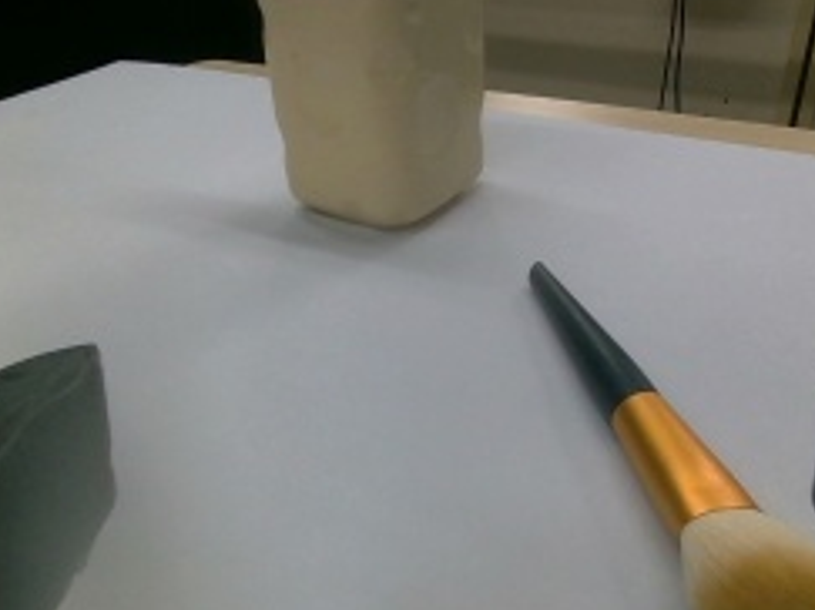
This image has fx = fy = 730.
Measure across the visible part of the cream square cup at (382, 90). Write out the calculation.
Actual span ~ 9.6 cm
Opposite edges: (273, 90), (481, 90)
Apparent span = 481 - 273 = 208 px
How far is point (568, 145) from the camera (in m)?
0.42
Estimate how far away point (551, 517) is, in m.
0.19
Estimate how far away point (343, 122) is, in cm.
31.8
